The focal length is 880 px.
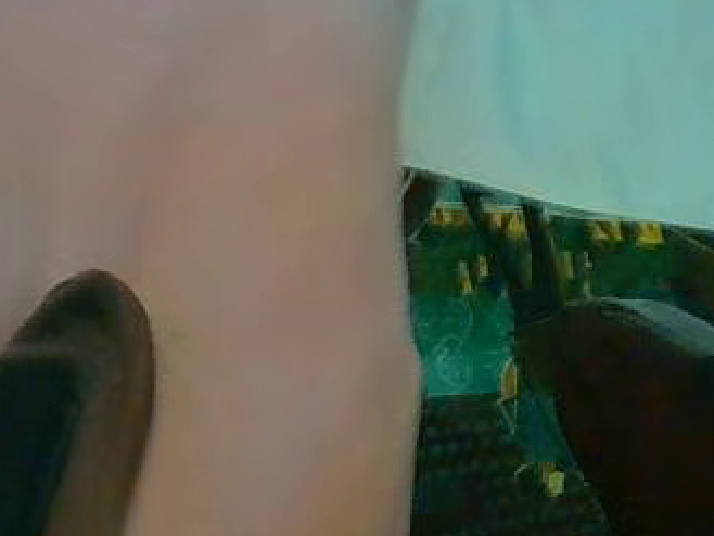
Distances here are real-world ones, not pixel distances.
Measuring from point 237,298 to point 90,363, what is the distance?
4.6cm

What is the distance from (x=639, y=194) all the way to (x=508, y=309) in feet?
0.22

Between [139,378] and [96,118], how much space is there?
0.05 metres

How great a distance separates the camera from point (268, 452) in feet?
0.36

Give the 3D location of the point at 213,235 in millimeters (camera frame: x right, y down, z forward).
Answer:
(-20, -5, 124)

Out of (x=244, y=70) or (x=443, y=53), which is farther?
(x=443, y=53)

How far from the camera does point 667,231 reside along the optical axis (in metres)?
0.25

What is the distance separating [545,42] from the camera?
0.993ft

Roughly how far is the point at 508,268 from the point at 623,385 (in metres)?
0.14

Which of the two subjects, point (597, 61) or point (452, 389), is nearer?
point (452, 389)

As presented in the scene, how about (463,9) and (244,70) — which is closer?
(244,70)

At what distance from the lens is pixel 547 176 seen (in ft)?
0.86

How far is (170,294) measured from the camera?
0.12 m

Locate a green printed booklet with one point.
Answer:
(617, 450)

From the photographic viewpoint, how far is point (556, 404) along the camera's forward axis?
103 millimetres

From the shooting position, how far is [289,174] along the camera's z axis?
133mm

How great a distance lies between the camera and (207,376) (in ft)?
0.37

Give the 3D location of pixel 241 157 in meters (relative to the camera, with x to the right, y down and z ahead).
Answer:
(-0.017, -0.017, 0.131)
